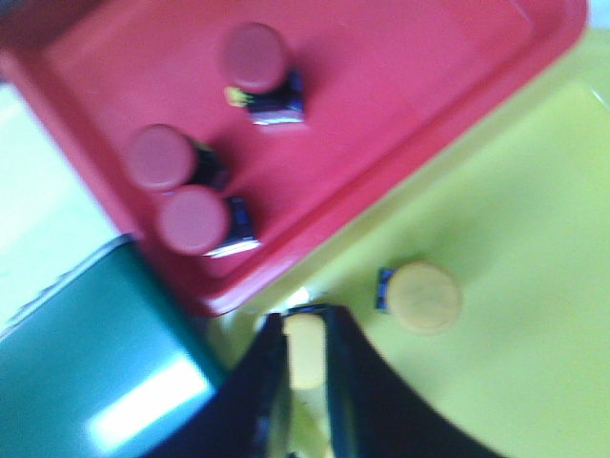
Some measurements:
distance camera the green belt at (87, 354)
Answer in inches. 10.1 inches
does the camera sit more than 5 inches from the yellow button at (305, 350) yes
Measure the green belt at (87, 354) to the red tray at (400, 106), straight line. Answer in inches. 9.8 inches
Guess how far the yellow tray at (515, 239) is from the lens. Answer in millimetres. 311 millimetres
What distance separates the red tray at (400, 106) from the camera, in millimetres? 325 millimetres
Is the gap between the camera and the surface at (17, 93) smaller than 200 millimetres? no
